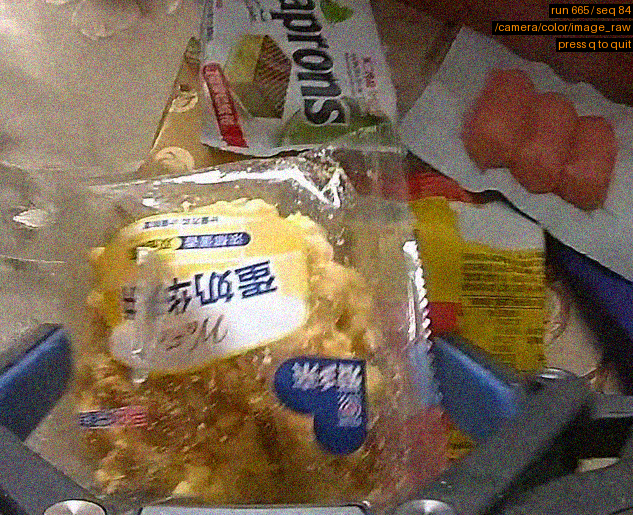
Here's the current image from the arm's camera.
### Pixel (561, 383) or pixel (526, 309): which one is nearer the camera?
Pixel (561, 383)

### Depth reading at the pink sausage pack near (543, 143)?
About 0.17 metres

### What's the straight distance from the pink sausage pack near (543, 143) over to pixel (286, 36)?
About 0.08 metres

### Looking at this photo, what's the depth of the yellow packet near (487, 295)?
About 0.15 metres

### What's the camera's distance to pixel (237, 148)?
About 0.16 metres

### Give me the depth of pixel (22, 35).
About 0.18 metres

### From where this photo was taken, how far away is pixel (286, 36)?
About 0.17 metres

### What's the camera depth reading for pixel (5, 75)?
About 0.18 metres

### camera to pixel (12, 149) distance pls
About 0.17 metres

